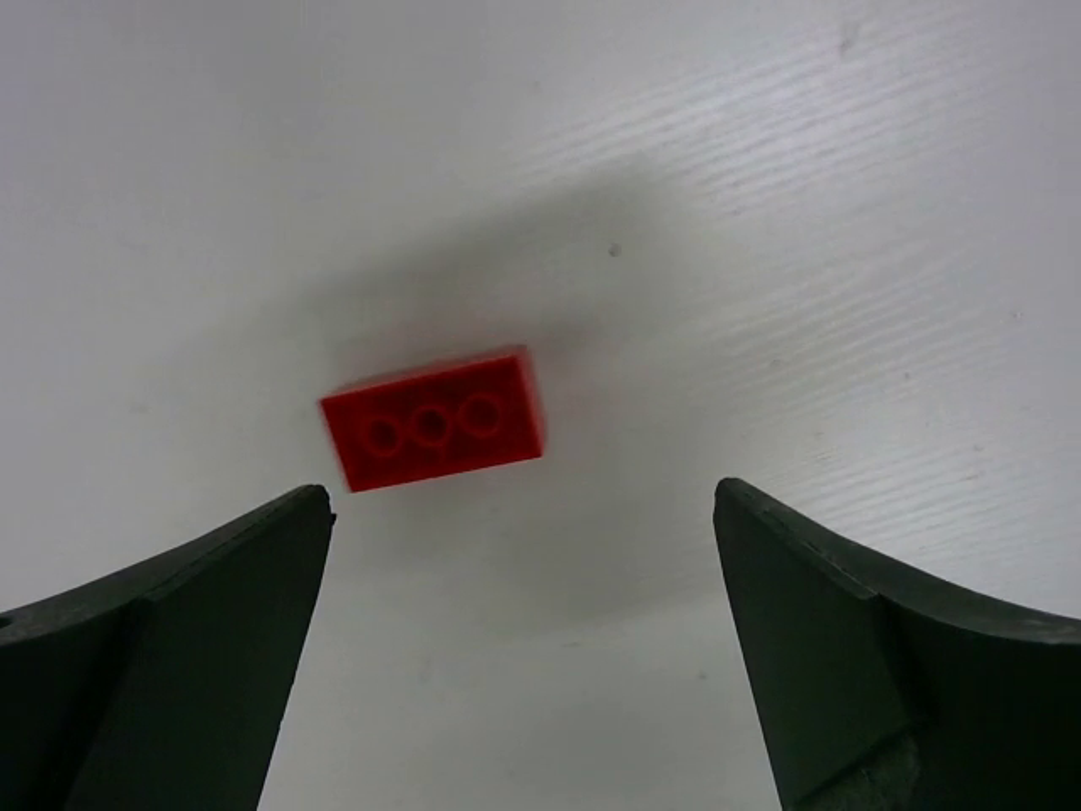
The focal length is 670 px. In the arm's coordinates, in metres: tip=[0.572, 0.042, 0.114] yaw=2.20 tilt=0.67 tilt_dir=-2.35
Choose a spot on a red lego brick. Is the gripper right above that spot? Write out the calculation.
Red lego brick: at (434, 423)
Spot straight below the gripper: (558, 418)
Gap right in the picture ≈ -0.036 m
Gap up in the picture ≈ 0.003 m
Picture right, in the arm's axes = (cos(yaw), sin(yaw)) = (cos(2.20), sin(2.20)) = (-0.589, 0.808)
Picture up, in the arm's axes = (-sin(yaw), cos(yaw)) = (-0.808, -0.589)
Move = gap right × picture right + gap up × picture up = -0.036 × (-0.589, 0.808) + 0.003 × (-0.808, -0.589) = (0.019, -0.031) m
Target = tip + move = (0.572, 0.042) + (0.019, -0.031) = (0.591, 0.011) m
Distance to move = √(0.019² + (-0.031)²) = 0.036 m
Lined up (within 0.02 m)? 0.036 ≥ 0.02, so no
